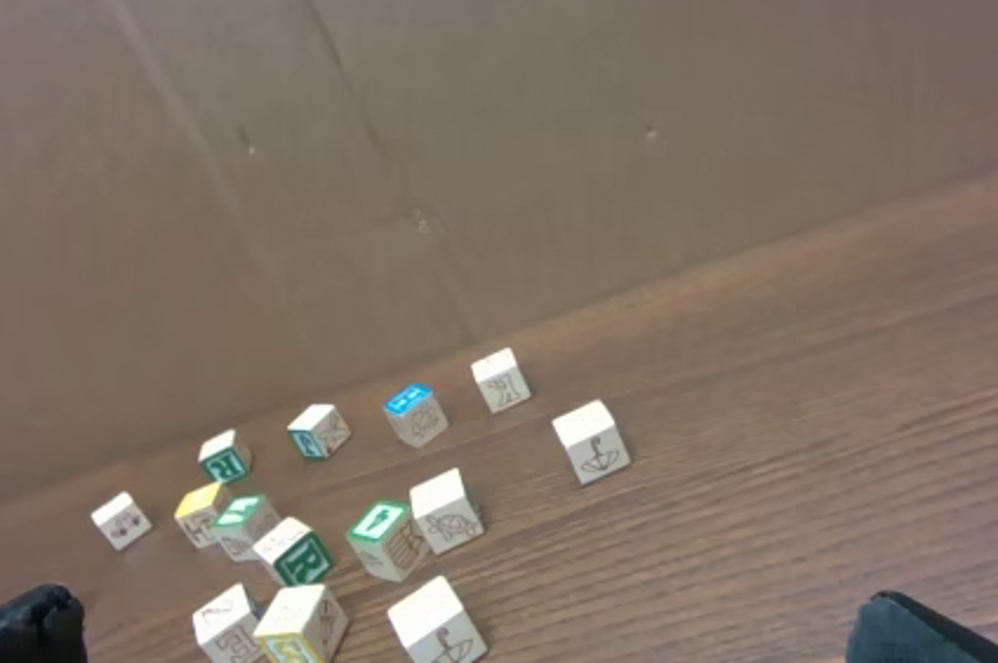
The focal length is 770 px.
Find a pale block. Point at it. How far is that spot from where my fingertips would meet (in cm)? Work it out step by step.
Where the fingertips would meet: at (485, 632), depth ≈ 9.5 cm
Pale block: at (443, 645), depth ≈ 33.3 cm
Forward = object depth - fingertip depth = 33.3 - 9.5 = 23.8 cm
Right of the fingertips ≈ -1.9 cm
Down from the fingertips ≈ 9.3 cm
Total distance = √(forward² + right² + down²) = √(23.8² + (-1.9)² + 9.3²) = 25.6 cm
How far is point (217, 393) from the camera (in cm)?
72.4
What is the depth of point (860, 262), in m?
0.502
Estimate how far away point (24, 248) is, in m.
0.677
